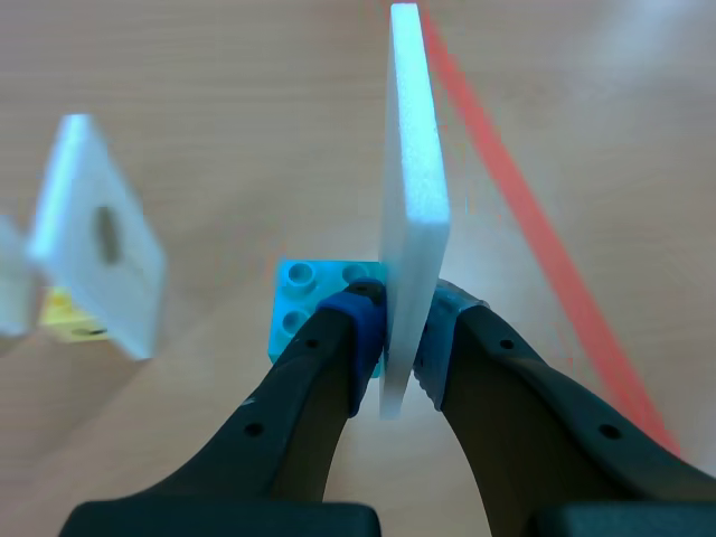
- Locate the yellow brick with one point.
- 71,322
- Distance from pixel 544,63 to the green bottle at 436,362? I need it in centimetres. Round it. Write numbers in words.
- No green bottle in this image
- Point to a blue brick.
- 308,295
